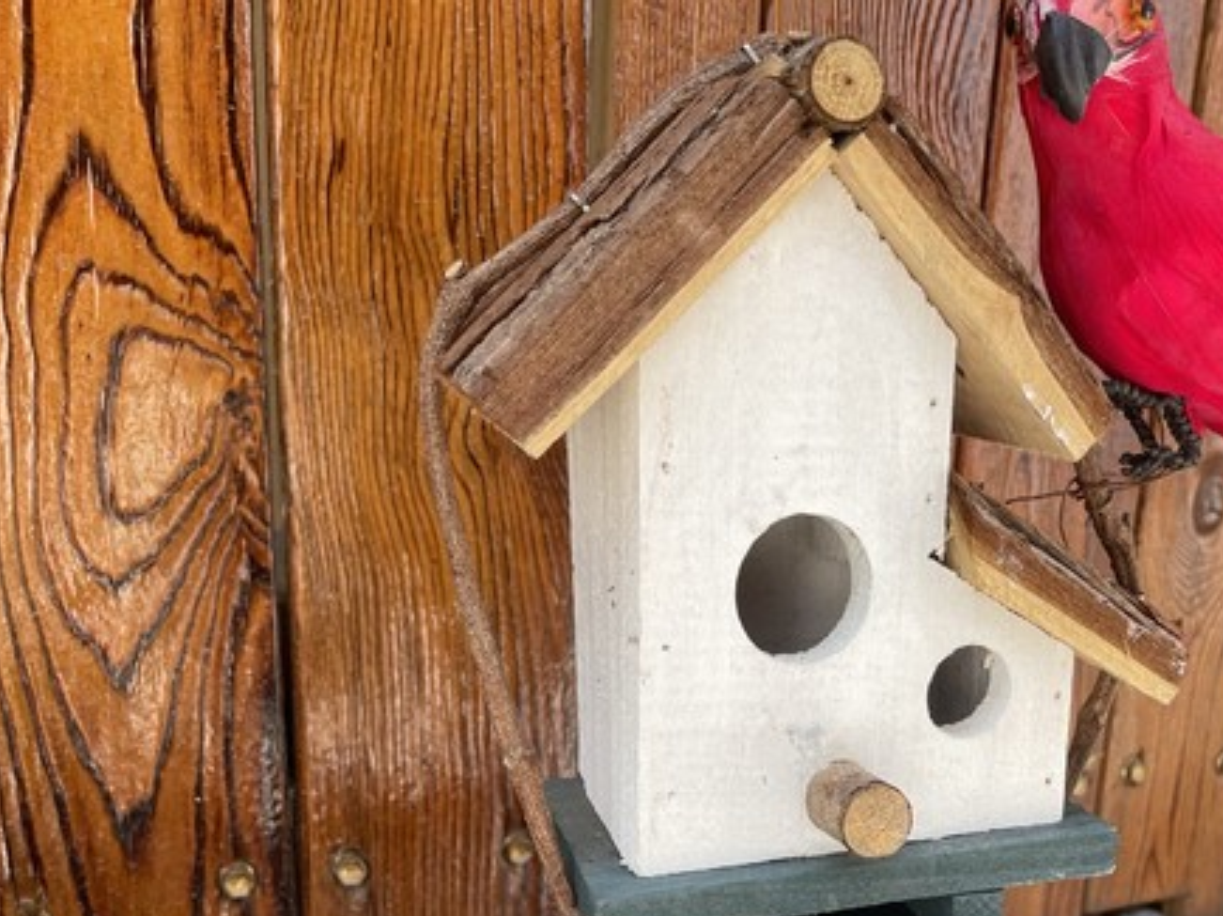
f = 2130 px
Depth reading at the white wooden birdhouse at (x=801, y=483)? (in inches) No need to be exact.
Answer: Approx. 19 inches.
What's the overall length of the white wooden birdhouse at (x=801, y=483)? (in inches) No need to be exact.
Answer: Approx. 7 inches.
